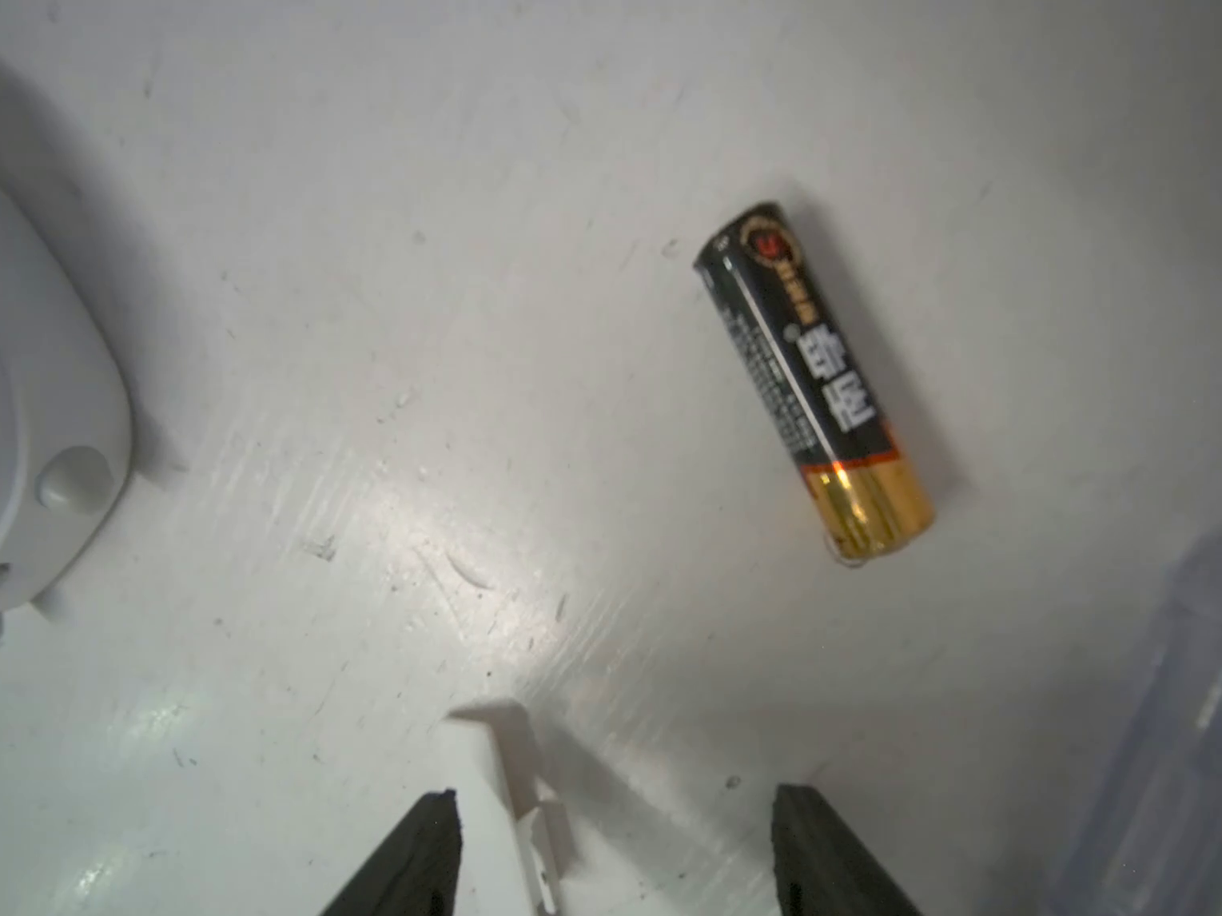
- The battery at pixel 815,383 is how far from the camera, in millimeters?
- It's 77 millimeters away.
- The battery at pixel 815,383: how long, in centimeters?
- Estimated 5.0 centimeters.
